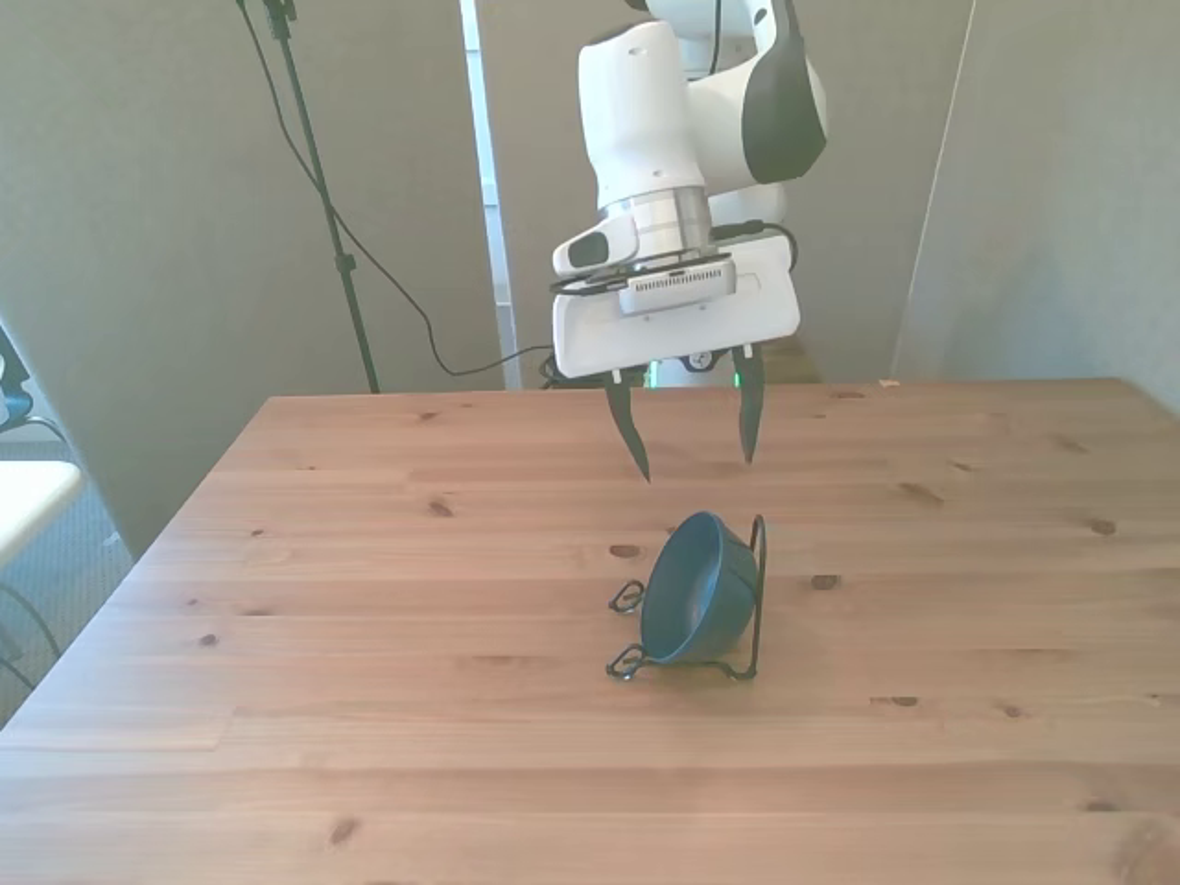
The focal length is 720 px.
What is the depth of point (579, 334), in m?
0.575
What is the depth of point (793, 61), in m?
0.562
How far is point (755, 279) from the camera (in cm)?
57.3
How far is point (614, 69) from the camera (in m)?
0.526
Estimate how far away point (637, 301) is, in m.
0.574
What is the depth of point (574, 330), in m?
0.574
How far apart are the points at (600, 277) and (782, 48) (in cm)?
23.6
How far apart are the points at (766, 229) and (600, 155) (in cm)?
14.4
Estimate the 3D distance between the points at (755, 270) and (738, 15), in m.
0.283
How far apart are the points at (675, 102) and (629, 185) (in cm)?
6.8
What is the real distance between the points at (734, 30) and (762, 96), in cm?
19.1
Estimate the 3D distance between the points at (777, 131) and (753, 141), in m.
0.020
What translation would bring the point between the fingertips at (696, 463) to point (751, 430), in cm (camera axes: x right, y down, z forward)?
4.3, -2.8, -1.5
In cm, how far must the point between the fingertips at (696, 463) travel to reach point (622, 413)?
7.7
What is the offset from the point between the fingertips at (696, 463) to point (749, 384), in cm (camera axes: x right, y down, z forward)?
4.1, -6.5, -2.0
